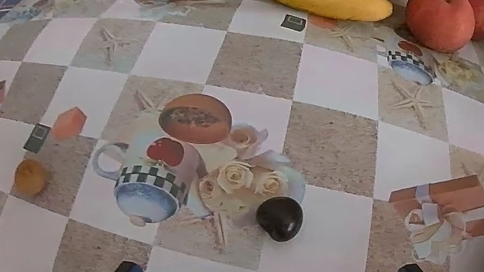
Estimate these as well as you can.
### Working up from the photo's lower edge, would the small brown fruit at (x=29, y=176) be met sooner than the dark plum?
no

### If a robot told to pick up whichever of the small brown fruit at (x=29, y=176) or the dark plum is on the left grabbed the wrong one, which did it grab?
the dark plum

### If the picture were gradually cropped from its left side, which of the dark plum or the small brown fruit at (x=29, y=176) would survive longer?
the dark plum

